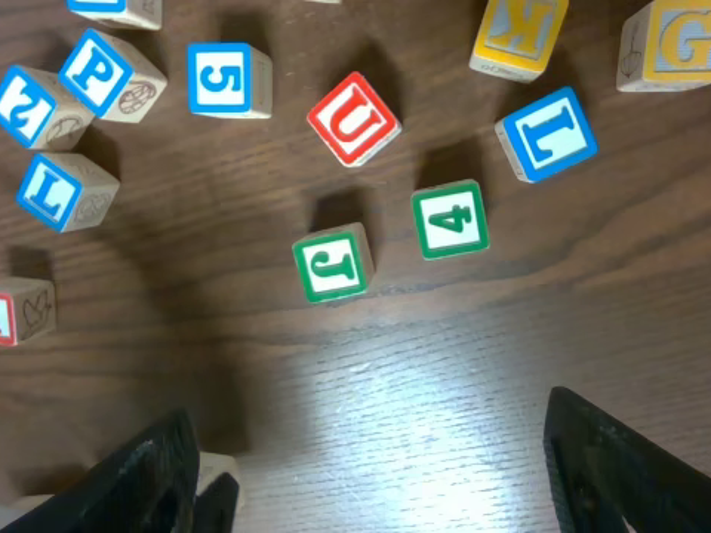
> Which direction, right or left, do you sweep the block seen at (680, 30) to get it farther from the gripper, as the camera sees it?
Right.
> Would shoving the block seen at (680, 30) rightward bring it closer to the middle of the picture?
No.
